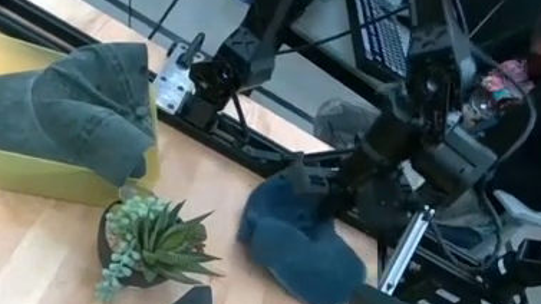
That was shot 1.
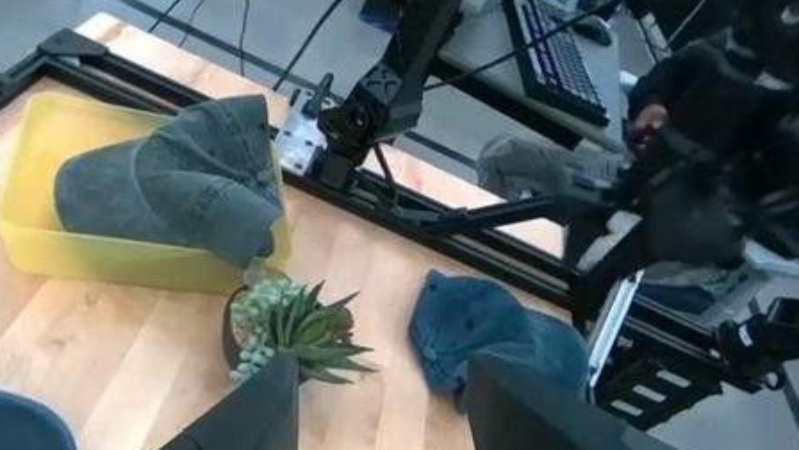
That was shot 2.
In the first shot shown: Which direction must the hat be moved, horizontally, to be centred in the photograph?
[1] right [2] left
[1] right
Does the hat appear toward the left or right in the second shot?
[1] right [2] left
[2] left
